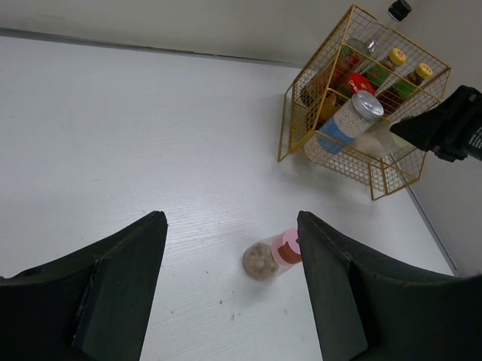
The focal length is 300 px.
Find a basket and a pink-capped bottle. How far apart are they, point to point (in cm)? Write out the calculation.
Basket: pixel (387, 174), depth ~ 73.6 cm
Pink-capped bottle: pixel (280, 253), depth ~ 39.2 cm
Offset in the image plane ~ 33.4 cm
Depth offset = 73.6 - 39.2 = 34.4 cm
Total distance = sqrt(offset in the image plane**2 + depth offset**2) = sqrt(33.4**2 + 34.4**2) = 47.9 cm
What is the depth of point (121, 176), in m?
0.441
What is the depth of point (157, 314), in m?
0.377
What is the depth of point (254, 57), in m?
0.742
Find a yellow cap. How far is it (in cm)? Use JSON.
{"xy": [397, 56], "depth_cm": 52.7}
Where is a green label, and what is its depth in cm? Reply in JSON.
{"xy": [377, 74], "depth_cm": 55.7}
